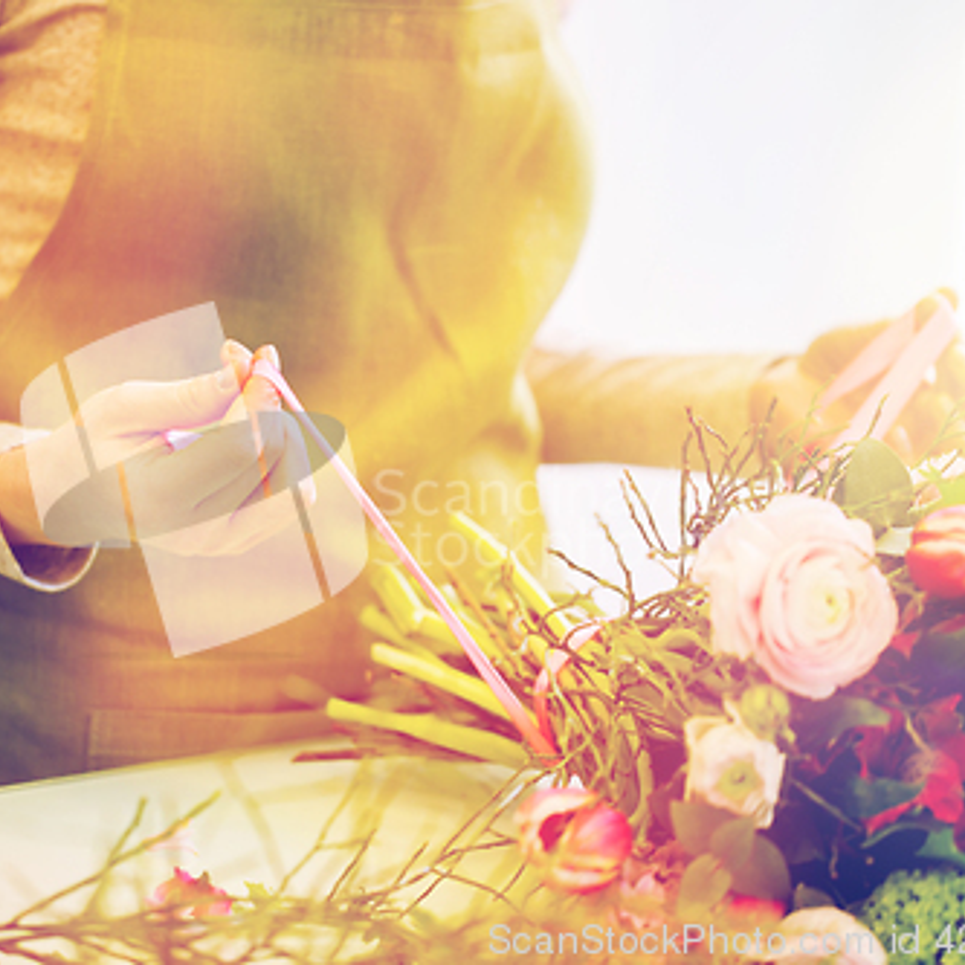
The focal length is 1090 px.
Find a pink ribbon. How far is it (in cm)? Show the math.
Pixel: (415, 572)
Opposite edges: (262, 360), (549, 754)
Size in pixels = √((549 - 262)² + (754 - 360)²) = 487 px
Actual size ≈ 25.2 cm
Distance from the camera = focal length · actual size / size in pixels = 1090 · 25.2 / 487 = 56.4 cm
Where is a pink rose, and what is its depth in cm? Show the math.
Pixel: (798, 592)
Opposite edges: (725, 520), (870, 667)
Size in pixels = √((870 - 725)² + (667 - 520)²) = 206 px
Actual size ≈ 8.0 cm
Distance from the camera = focal length · actual size / size in pixels = 1090 · 8.0 / 206 = 42.3 cm
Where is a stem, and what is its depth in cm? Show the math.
Pixel: (433, 731)
Opposite edges: (328, 705), (528, 757)
Size in pixels = √((528 - 328)² + (757 - 705)²) = 207 px
Actual size ≈ 11.8 cm
Distance from the camera = focal length · actual size / size in pixels = 1090 · 11.8 / 207 = 62.1 cm
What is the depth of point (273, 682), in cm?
77.0
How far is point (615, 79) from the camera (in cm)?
90.5
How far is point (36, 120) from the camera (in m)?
0.678
